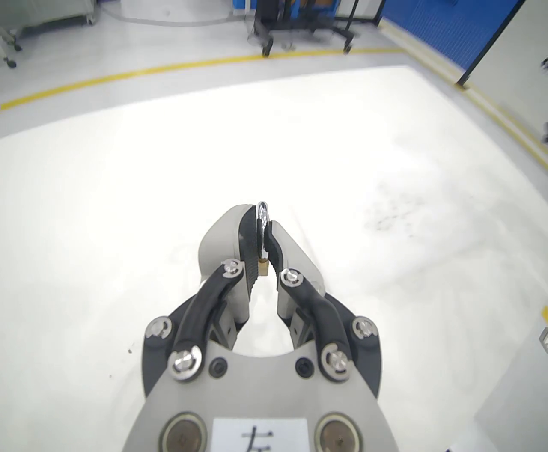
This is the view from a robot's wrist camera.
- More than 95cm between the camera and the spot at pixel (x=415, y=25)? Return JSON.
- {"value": true}
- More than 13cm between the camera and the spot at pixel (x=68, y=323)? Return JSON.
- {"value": true}
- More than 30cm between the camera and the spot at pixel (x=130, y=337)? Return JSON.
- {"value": false}
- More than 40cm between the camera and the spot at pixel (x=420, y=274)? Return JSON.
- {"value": false}
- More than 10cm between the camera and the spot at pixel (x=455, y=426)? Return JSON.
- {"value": true}
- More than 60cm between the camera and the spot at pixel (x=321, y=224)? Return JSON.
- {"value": false}
